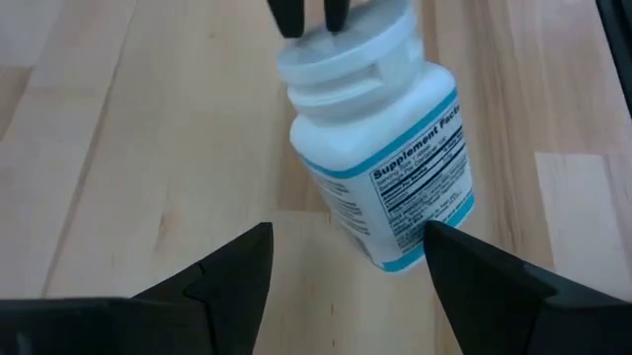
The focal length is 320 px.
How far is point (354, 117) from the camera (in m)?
0.085
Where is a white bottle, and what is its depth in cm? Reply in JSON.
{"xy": [376, 134], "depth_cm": 8.5}
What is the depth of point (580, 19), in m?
0.181
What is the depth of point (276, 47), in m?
0.176
